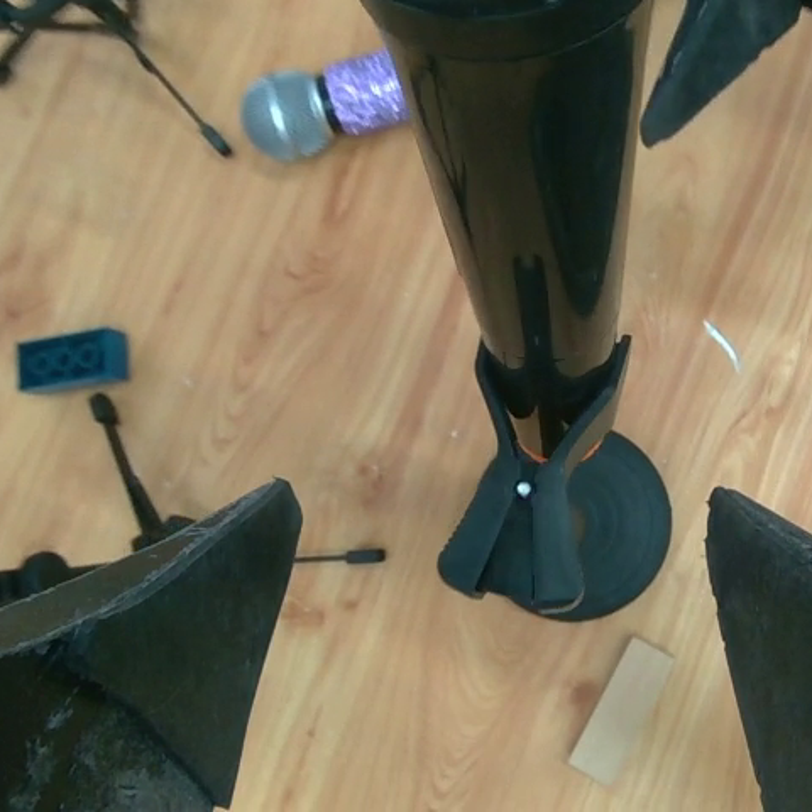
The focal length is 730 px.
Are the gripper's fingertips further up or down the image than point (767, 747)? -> Up.
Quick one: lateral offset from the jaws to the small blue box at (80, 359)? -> Left by 261 millimetres.
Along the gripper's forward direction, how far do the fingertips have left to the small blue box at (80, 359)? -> ~227 millimetres.
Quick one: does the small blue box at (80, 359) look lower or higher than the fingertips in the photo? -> Higher.
